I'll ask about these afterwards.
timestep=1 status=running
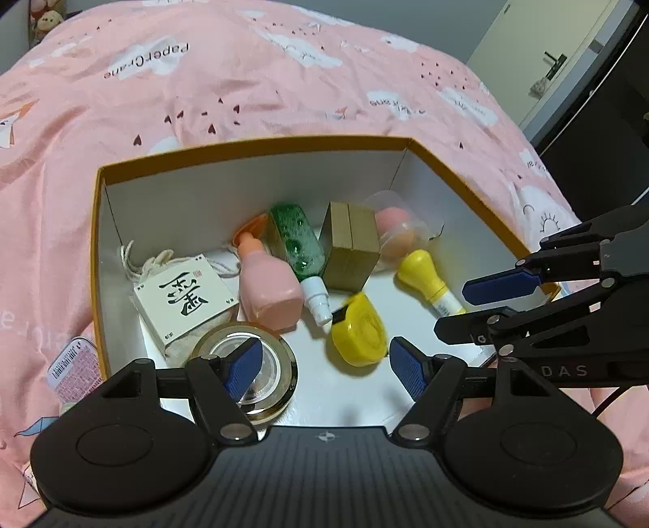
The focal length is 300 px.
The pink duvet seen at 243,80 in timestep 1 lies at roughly 408 mm from the camera.
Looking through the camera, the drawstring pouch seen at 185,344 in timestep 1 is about 193 mm away.
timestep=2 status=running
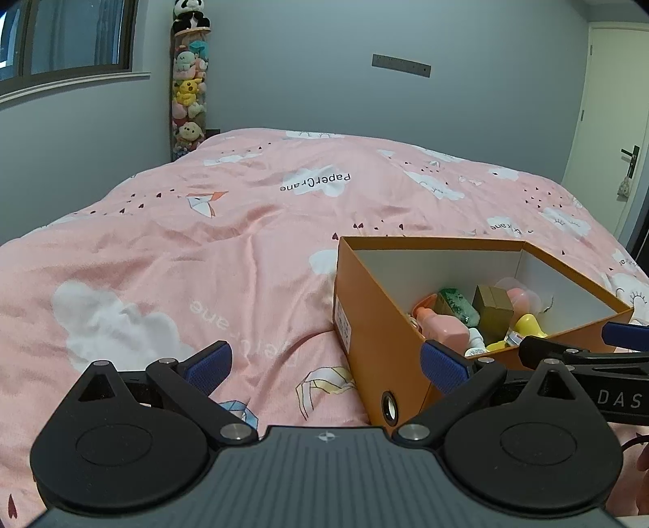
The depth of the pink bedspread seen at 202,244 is 407 mm.
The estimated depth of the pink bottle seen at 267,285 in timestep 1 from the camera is 223 mm.
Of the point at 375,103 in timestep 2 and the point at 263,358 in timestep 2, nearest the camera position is the point at 263,358 in timestep 2.
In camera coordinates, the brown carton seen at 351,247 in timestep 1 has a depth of 247 mm.
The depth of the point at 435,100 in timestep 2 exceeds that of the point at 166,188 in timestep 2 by 1239 mm.
